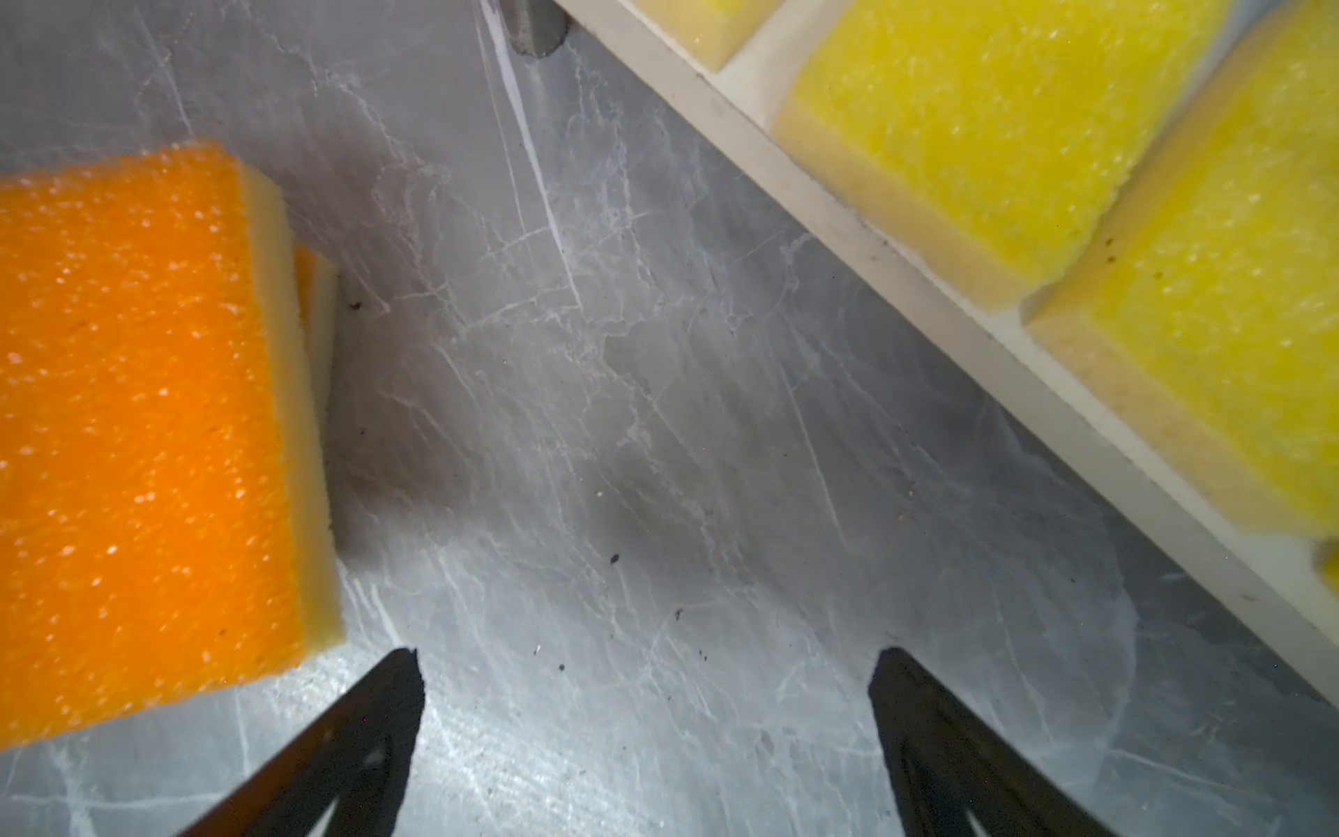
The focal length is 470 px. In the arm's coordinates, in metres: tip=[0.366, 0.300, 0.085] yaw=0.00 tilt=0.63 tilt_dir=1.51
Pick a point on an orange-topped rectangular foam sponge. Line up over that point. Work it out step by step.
Orange-topped rectangular foam sponge: pixel (169, 550)
Where the gripper would land: (639, 594)
Gap right in the picture ≈ -0.099 m
Gap up in the picture ≈ 0.023 m
Picture right, in the arm's axes = (cos(yaw), sin(yaw)) = (cos(0.00), sin(0.00)) = (1.000, 0.000)
Picture up, in the arm's axes = (-sin(yaw), cos(yaw)) = (0.000, 1.000)
Move = gap right × picture right + gap up × picture up = -0.099 × (1.000, 0.000) + 0.023 × (0.000, 1.000) = (-0.099, 0.023) m
New position = tip + move = (0.366, 0.300) + (-0.099, 0.023) = (0.267, 0.323) m
Distance to move = √((-0.099)² + 0.023²) = 0.102 m
Lined up already (within 0.02 m)? 0.102 ≥ 0.02, so no
